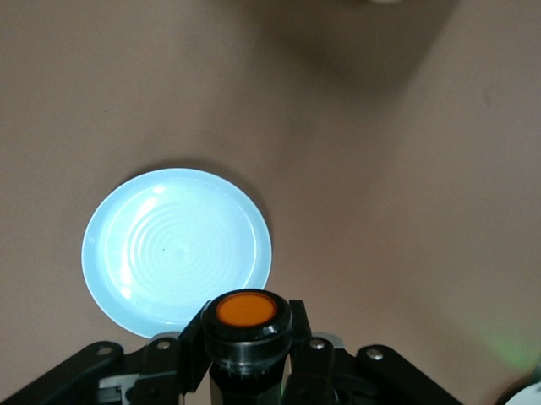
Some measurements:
Of the point at (124, 153) and the switch near (246, 313), the one sitting further away is the point at (124, 153).
The depth of the blue plate near (152, 253) is 33.6 cm.
Taking depth into account, the point at (419, 346) and the blue plate near (152, 253) are 36.8 cm apart.
Comparing the point at (419, 346) and the point at (37, 262), the more distant object is the point at (419, 346).
The point at (380, 226) appears at a camera distance of 39.0 cm.
